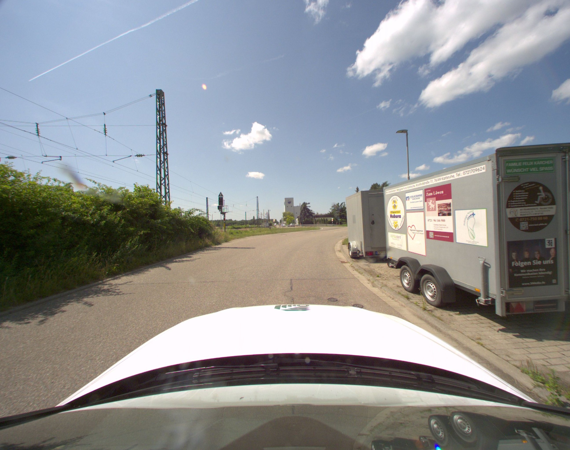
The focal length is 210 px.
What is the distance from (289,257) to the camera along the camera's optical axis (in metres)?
9.44

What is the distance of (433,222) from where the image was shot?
3.89 meters

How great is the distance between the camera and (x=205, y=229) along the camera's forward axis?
605 inches

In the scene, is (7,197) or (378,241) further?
(378,241)

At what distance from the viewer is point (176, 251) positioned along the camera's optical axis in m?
10.1

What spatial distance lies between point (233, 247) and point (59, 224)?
8304mm

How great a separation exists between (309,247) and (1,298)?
1079 centimetres

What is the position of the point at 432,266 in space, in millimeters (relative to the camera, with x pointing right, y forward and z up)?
(2537, 3777, -743)

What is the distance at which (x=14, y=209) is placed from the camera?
15.5 feet

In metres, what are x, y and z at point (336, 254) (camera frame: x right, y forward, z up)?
(2.21, 10.00, -1.41)

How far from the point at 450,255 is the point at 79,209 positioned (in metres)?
9.36

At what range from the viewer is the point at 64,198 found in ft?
19.1

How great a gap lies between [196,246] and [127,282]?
22.4 feet

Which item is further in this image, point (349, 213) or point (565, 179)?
point (349, 213)

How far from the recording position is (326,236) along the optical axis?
21.8 m

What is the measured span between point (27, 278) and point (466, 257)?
820cm

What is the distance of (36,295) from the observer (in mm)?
4267

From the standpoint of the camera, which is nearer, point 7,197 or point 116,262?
point 7,197

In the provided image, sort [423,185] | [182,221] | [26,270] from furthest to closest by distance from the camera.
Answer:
[182,221] → [26,270] → [423,185]

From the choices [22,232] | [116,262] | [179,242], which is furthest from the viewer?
[179,242]

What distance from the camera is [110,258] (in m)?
6.92

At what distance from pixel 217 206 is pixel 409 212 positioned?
30046 mm

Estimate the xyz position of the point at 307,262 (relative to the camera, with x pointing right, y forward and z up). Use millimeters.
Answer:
(706, 8244, -1466)
